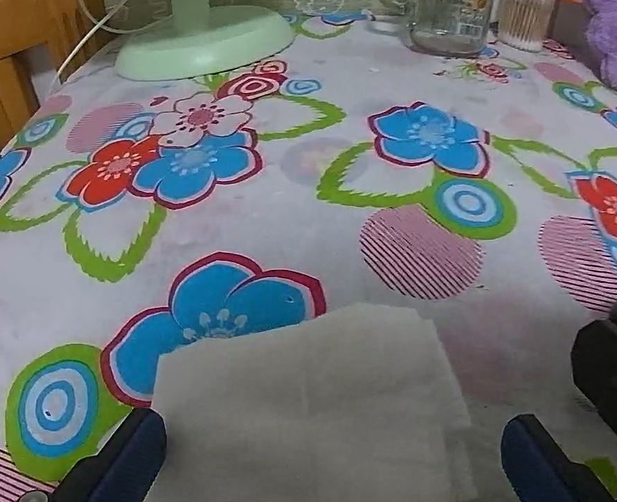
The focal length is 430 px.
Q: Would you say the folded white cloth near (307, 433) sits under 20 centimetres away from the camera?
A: yes
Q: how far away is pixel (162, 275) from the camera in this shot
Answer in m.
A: The camera sees pixel (162, 275) at a depth of 0.176 metres.
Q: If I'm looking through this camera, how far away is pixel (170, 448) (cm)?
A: Pixel (170, 448) appears at a camera distance of 10.8 centimetres.
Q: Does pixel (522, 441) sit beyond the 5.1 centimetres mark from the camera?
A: yes
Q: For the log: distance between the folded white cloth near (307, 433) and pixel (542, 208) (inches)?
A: A straight line from the folded white cloth near (307, 433) to pixel (542, 208) would be 6.7 inches long.
